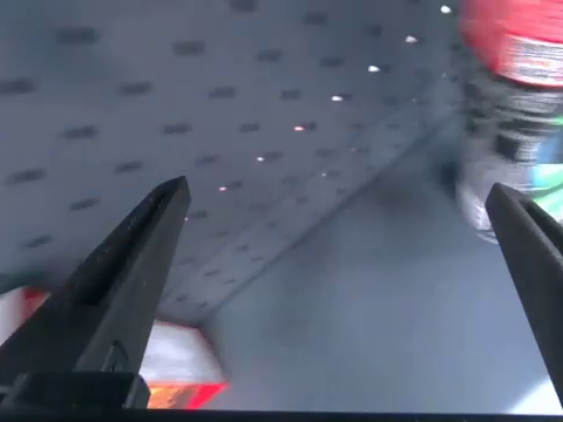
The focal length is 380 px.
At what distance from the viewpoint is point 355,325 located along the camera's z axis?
0.769ft

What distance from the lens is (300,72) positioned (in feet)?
0.580

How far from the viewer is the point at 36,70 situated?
0.410 ft

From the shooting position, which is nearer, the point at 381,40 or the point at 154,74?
the point at 154,74

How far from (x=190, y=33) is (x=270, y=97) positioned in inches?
1.89

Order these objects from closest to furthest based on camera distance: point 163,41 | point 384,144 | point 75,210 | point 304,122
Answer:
1. point 163,41
2. point 75,210
3. point 304,122
4. point 384,144

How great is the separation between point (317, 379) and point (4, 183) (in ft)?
0.611

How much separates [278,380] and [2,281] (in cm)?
15.5

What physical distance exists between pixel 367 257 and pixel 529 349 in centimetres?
10.4

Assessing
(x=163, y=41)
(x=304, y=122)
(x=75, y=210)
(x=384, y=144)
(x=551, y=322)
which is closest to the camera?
(x=551, y=322)

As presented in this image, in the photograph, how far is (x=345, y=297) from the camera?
0.802 feet

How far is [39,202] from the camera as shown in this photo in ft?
0.511

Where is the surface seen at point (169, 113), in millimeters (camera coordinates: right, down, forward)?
(-45, -39, 158)

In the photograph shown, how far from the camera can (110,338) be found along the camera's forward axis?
7.8cm

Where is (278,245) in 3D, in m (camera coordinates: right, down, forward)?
(-0.001, 0.024, 0.264)

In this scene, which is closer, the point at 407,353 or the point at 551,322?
the point at 551,322

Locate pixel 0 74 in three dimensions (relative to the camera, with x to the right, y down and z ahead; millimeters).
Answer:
(-85, -41, 121)

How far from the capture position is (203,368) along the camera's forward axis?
24.2 centimetres

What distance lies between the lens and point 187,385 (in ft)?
0.718

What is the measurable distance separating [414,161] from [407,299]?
0.321 ft

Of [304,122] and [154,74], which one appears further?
[304,122]

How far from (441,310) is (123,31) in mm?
209

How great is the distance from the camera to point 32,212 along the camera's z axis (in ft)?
0.517
